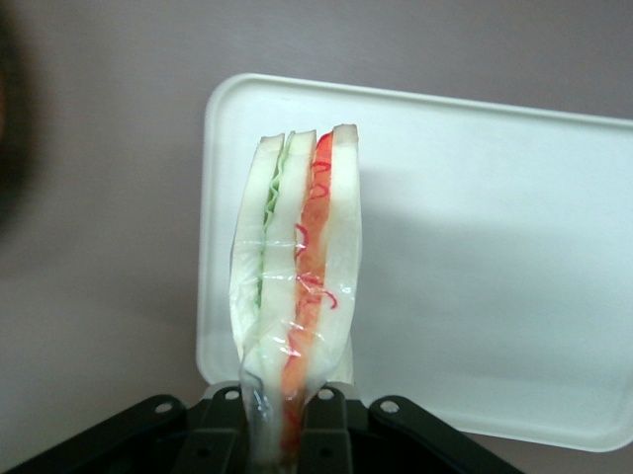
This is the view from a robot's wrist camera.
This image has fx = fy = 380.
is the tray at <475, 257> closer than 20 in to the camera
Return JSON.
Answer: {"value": true}
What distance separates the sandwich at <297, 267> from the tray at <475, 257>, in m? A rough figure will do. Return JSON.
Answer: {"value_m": 0.21}
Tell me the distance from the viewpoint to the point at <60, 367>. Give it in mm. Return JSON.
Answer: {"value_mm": 360}
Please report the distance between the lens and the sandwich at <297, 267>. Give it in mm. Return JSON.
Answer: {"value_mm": 137}
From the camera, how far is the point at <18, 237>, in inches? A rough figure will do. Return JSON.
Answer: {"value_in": 13}
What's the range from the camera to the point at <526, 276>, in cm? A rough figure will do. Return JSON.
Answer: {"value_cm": 30}
